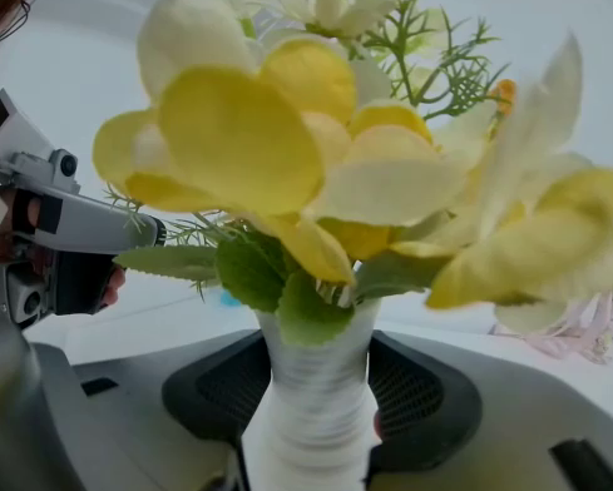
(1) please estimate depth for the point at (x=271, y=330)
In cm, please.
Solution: 7.5 cm
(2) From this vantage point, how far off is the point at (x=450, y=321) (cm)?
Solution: 35.1 cm
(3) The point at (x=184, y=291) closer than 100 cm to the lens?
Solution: Yep
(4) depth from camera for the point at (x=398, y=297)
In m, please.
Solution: 0.424 m
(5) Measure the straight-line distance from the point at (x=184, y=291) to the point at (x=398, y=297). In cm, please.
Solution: 63.6 cm
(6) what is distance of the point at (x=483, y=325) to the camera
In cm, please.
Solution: 30.7 cm
